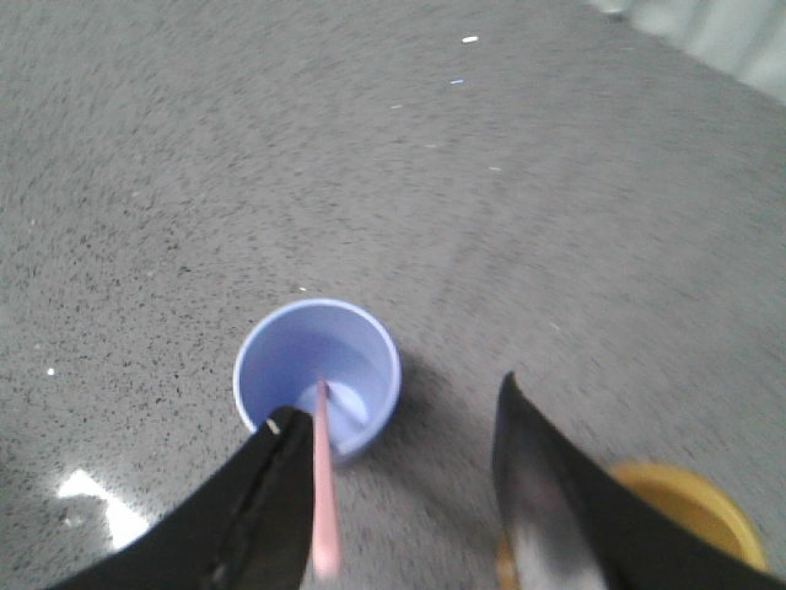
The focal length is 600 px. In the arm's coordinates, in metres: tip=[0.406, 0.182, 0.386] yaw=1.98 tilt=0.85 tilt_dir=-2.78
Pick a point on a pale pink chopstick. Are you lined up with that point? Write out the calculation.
Pale pink chopstick: pixel (326, 546)
Going straight down, the gripper lands at: (381, 552)
Offset right in the image ~ -0.019 m
Offset up in the image ~ -0.012 m
Image right, in the arm's axes = (cos(yaw), sin(yaw)) = (cos(1.98), sin(1.98)) = (-0.398, 0.917)
Image up, in the arm's axes = (-sin(yaw), cos(yaw)) = (-0.917, -0.398)
Move = offset right * image right + offset up * image up = -0.019 * (-0.398, 0.917) + (-0.012) * (-0.917, -0.398) = (0.019, -0.013) m
Goal = tip + move = (0.406, 0.182) + (0.019, -0.013) = (0.425, 0.169) m
Distance to move = sqrt(0.019**2 + (-0.013)**2) = 0.023 m
Lined up (within 0.02 m)? 0.023 >= 0.02, so no
